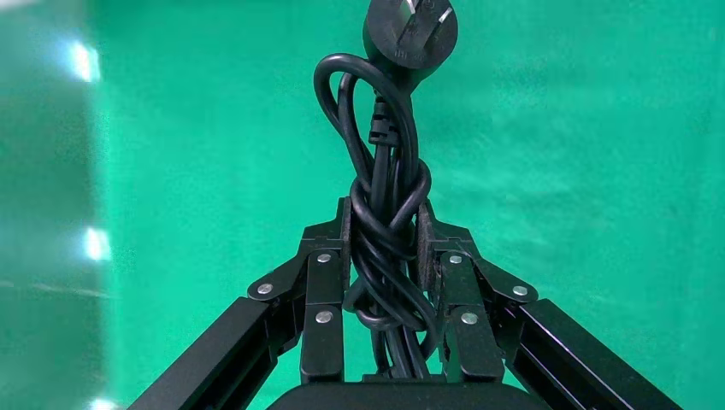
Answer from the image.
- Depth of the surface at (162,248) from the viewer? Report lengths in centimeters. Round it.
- Around 35 cm
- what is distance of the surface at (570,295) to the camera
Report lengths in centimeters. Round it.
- Around 28 cm
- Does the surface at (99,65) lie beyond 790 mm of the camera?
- No
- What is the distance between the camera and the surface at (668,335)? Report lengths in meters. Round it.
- Around 0.27 m
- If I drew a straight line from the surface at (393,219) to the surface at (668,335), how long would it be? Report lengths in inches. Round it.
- Around 10 in
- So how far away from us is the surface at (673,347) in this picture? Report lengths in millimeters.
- Around 269 mm
